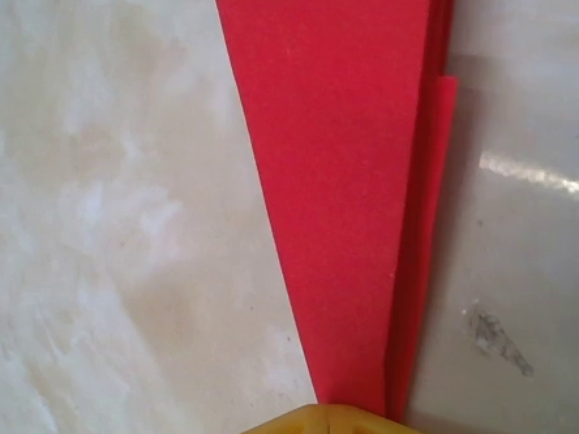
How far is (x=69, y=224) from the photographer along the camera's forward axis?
149 millimetres

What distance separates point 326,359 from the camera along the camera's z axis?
0.091 metres

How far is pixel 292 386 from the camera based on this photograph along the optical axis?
0.099 m

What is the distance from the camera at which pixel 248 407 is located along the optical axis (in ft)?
0.349

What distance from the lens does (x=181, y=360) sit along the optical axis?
119mm

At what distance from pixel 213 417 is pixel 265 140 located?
0.062 metres

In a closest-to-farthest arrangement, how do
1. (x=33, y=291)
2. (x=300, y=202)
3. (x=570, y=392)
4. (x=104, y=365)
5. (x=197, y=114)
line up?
(x=570, y=392) → (x=300, y=202) → (x=197, y=114) → (x=104, y=365) → (x=33, y=291)

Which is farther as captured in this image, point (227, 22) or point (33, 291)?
point (33, 291)

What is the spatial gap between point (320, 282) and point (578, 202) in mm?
44

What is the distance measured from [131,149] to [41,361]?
77 mm

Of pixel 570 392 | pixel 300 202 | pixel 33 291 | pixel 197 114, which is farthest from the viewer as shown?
pixel 33 291

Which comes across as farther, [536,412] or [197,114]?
[197,114]

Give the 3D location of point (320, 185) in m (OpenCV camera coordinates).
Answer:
(0.006, -0.005, 0.090)

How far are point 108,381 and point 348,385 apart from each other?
3.07 inches

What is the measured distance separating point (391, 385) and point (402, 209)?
0.030 metres

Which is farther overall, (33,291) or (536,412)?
(33,291)

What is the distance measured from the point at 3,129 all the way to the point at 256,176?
0.111 meters

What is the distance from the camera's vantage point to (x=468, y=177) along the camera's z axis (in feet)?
0.254

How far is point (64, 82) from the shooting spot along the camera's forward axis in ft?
0.491

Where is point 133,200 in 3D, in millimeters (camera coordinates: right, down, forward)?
(-38, -4, 130)

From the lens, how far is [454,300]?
7.9 centimetres

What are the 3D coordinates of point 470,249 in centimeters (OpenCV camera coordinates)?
(2.8, 0.5, 7.7)

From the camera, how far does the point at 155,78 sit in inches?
4.89
